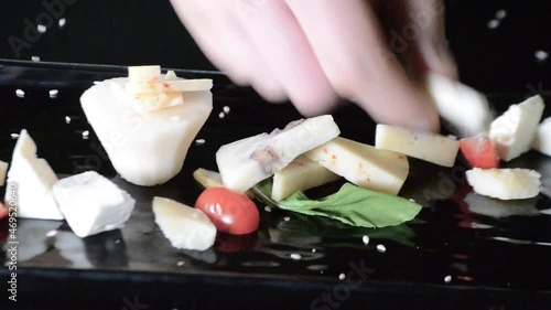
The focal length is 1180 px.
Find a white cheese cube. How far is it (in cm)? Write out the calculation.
Pixel: (271, 151)
Edges: (220, 173), (334, 123)
Span in the image = √((334 − 220)² + (173 − 123)²) = 124 px
True span ≈ 4.9 cm
Distance = focal length × true span / span in the image = 1180 × 4.9 / 124 = 46.6 cm
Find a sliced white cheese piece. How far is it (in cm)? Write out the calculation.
Pixel: (144, 131)
Edges: (86, 116), (191, 142)
Span in the image = √((191 − 86)² + (142 − 116)²) = 108 px
True span ≈ 4.2 cm
Distance = focal length × true span / span in the image = 1180 × 4.2 / 108 = 45.9 cm
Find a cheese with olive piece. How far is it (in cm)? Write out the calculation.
Pixel: (363, 164)
Edges: (306, 152), (407, 177)
Span in the image = √((407 − 306)² + (177 − 152)²) = 104 px
True span ≈ 4.1 cm
Distance = focal length × true span / span in the image = 1180 × 4.1 / 104 = 46.5 cm
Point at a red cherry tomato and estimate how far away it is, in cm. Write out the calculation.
Pixel: (229, 211)
Edges: (200, 195), (257, 225)
Span in the image = √((257 − 200)² + (225 − 195)²) = 64 px
True span ≈ 2.4 cm
Distance = focal length × true span / span in the image = 1180 × 2.4 / 64 = 44.2 cm
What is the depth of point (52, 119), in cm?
51.6
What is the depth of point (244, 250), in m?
0.42
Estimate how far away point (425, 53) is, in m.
0.56
